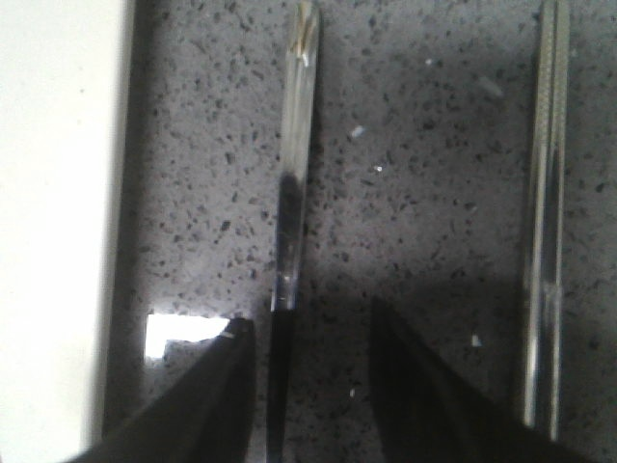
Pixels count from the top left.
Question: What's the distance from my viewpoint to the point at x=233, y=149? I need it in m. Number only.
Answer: 0.134

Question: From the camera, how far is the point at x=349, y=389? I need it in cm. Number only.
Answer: 13.0

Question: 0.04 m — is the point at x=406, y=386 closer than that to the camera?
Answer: Nope

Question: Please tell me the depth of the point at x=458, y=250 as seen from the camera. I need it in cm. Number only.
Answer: 12.9

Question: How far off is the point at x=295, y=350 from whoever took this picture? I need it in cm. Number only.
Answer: 13.1

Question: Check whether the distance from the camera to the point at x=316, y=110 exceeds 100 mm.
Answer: Yep

